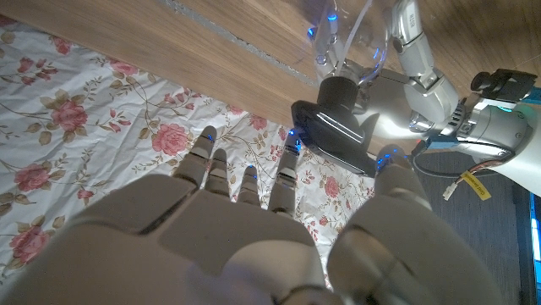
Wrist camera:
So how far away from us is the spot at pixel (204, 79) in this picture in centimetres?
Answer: 46.0 cm
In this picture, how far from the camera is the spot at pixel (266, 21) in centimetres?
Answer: 28.0 cm
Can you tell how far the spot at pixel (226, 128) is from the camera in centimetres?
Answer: 57.3 cm
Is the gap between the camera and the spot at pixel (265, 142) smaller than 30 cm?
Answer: No
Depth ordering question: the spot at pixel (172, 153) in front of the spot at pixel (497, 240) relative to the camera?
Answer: Yes
